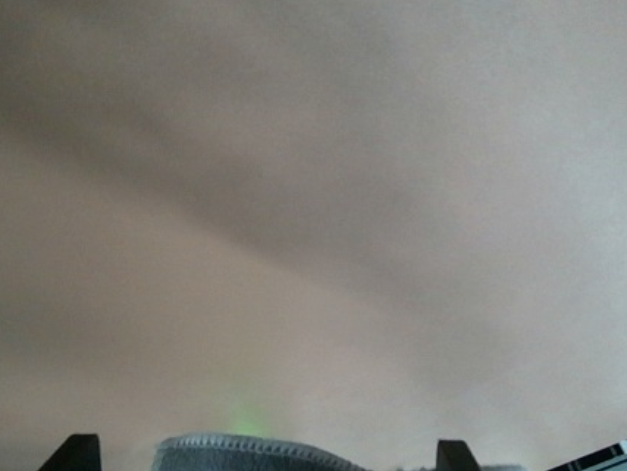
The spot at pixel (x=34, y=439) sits 58 centimeters from the camera.
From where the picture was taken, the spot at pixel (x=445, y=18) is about 31 centimeters away.
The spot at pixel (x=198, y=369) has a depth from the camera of 55 centimeters.
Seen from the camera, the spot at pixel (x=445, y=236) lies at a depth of 48 centimeters.
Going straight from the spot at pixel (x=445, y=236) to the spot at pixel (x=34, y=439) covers 46 centimeters.
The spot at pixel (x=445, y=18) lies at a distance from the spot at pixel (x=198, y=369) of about 39 centimeters.
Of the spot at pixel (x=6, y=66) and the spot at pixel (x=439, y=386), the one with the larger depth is the spot at pixel (x=439, y=386).
